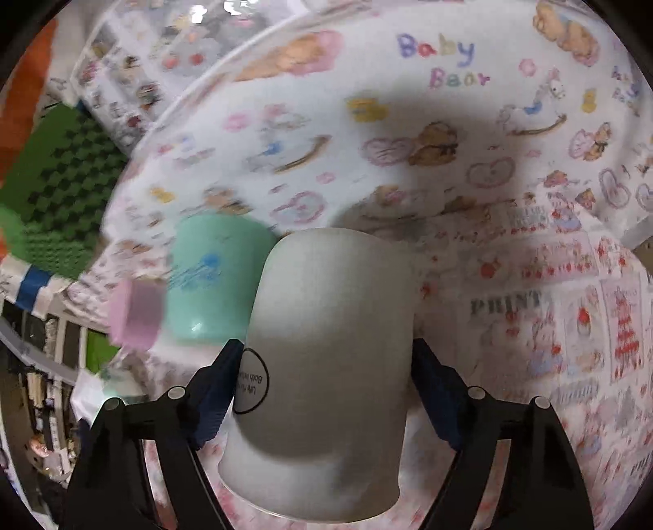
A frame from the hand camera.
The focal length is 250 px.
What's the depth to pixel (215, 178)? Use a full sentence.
The distance between the lens and pixel (215, 178) is 12.9 centimeters.
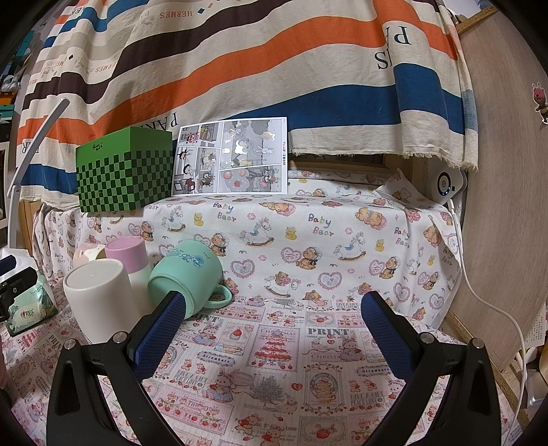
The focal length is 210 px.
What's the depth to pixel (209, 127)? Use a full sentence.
The distance between the lens and pixel (209, 127) is 38.4 centimeters.
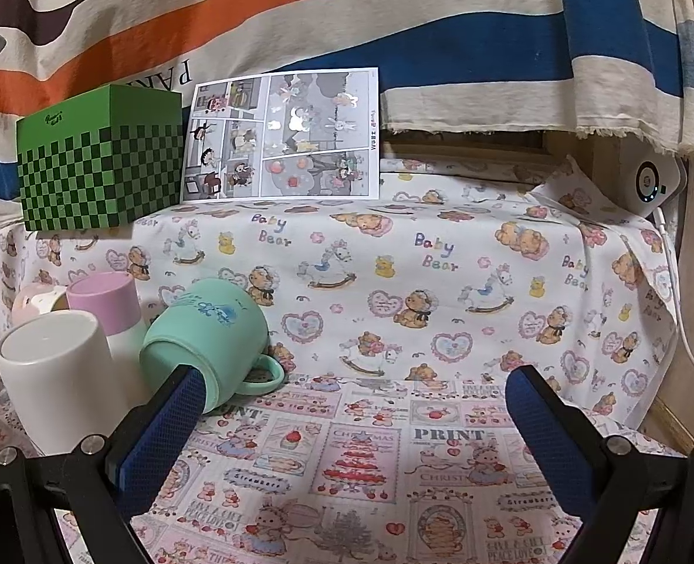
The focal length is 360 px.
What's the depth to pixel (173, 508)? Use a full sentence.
The distance between the lens and pixel (173, 508) is 17.5 centimeters.
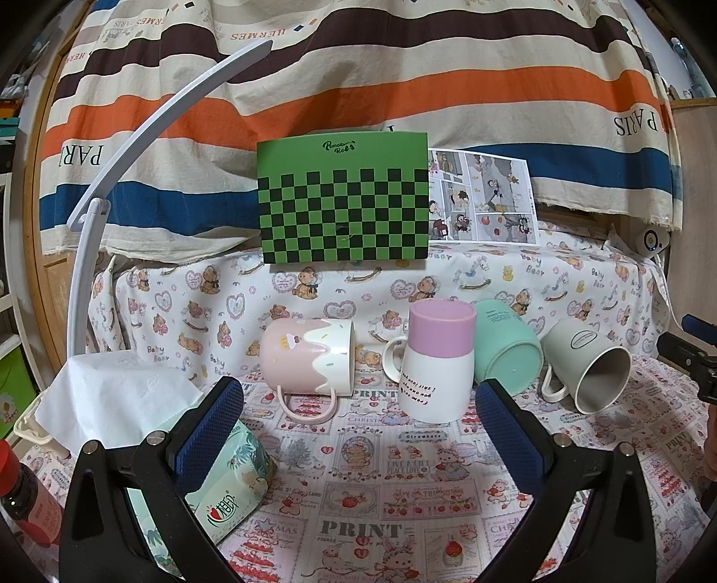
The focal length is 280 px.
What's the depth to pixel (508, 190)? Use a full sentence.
The distance between the lens and pixel (508, 190) is 38.5 centimeters.
